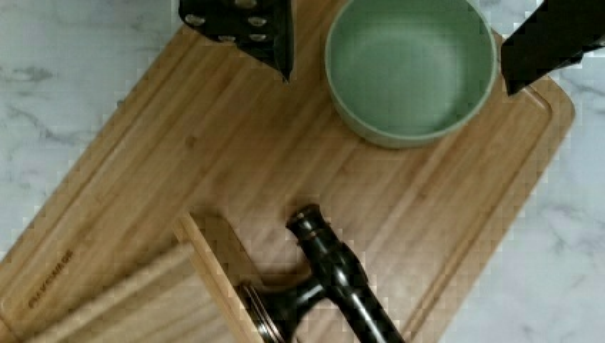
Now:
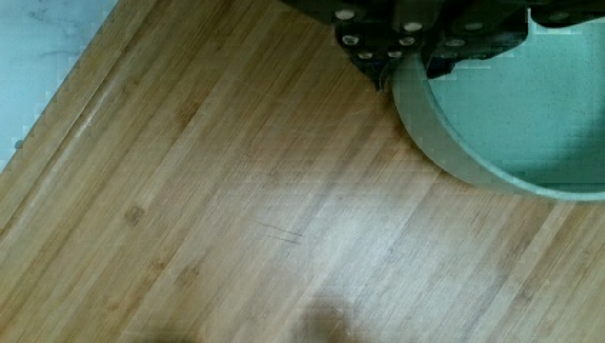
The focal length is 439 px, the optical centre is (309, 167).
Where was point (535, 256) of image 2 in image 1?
[428, 173]
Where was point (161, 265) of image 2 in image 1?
[205, 172]
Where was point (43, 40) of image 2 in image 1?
[139, 41]
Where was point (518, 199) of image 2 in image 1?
[418, 139]
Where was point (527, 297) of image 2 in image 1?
[423, 196]
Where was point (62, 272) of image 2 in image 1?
[145, 173]
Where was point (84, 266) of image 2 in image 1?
[159, 170]
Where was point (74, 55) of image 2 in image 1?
[158, 51]
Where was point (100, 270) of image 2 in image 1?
[168, 173]
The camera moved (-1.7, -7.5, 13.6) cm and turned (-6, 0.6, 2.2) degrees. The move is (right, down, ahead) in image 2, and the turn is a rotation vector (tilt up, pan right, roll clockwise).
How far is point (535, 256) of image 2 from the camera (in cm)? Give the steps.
Match in image 1: (428, 173)
Lens distortion: small
Without the rotation = (428, 173) rotated by (6, -0.6, -2.2) degrees = (423, 122)
Disparity in y = 122 - 256 = -134 px
Pixels from centre = 122 - 167 = -45 px
Depth = (focal length * move down - pixels from centre * move ahead) / disparity = (439 * (-7.5) - (-45) * 13.6) / (-134) = (-3292.5 - (-612)) / (-134) = -2680.5 / (-134) = 20.0 cm
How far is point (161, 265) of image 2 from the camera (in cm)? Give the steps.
Match in image 1: (205, 172)
Lens distortion: small
Without the rotation = (205, 172) rotated by (6, -0.6, -2.2) degrees = (199, 130)
Disparity in y = 130 - 265 = -135 px
Pixels from centre = 130 - 167 = -37 px
Depth = (focal length * move down - pixels from centre * move ahead) / disparity = (439 * (-7.5) - (-37) * 13.6) / (-135) = (-3292.5 - (-503.2)) / (-135) = -2789.3 / (-135) = 20.7 cm
